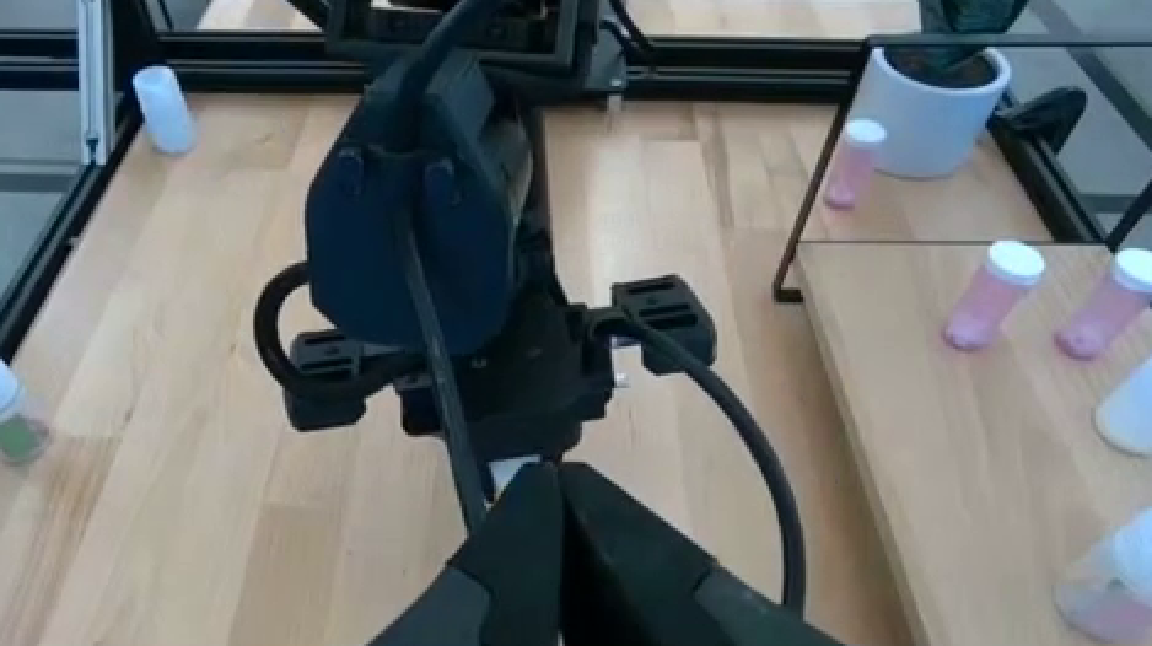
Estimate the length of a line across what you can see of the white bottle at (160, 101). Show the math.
Real span ≈ 7.1 cm
Opposite edges: (147, 67), (181, 153)
Span in pixels = √((181 − 147)² + (153 − 67)²) = 92 px
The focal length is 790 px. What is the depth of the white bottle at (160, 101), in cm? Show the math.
Distance from the camera = focal length × real span ÷ span in pixels = 790 × 7.1 ÷ 92 = 61.0 cm
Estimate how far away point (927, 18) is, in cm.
55.5
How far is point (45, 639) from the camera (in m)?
0.396
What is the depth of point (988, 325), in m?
0.431
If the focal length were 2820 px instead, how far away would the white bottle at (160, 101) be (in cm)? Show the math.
Distance from the camera = focal length × real span ÷ span in pixels = 2820 × 7.1 ÷ 92 = 217.6 cm
